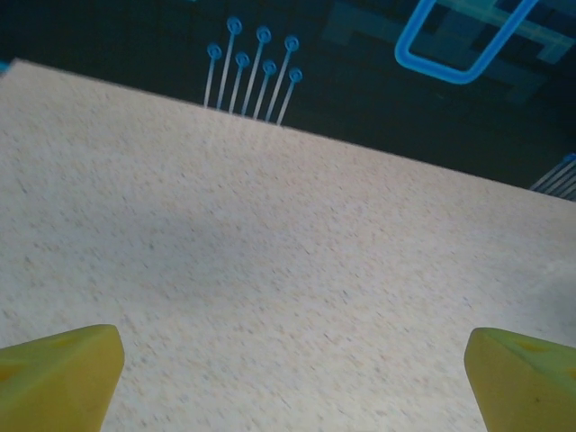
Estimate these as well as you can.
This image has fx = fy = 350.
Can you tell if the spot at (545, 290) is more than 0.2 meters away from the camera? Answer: Yes
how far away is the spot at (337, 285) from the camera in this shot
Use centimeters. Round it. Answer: Roughly 39 centimeters
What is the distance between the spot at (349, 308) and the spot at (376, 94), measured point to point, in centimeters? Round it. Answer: Roughly 31 centimeters
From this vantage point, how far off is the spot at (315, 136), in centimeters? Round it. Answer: Roughly 55 centimeters
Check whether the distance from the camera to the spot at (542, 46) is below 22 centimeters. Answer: No
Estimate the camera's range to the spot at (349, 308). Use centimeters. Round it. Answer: Roughly 38 centimeters
